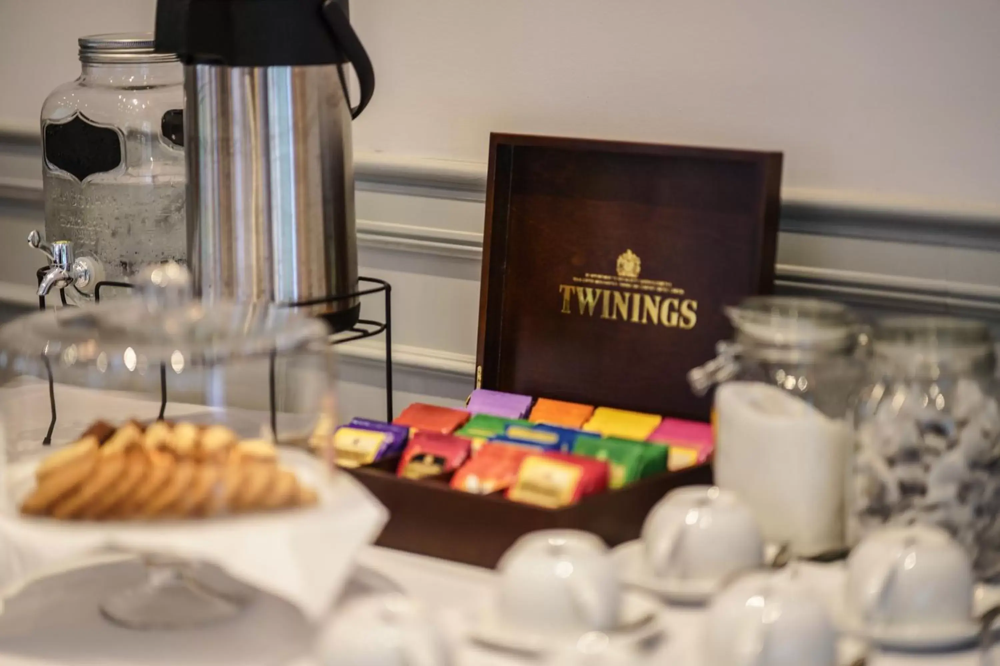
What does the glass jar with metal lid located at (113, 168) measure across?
0.14 m
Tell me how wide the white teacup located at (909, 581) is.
0.09 m
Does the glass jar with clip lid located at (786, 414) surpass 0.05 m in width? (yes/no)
yes
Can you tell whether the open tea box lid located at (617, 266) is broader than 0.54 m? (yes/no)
no
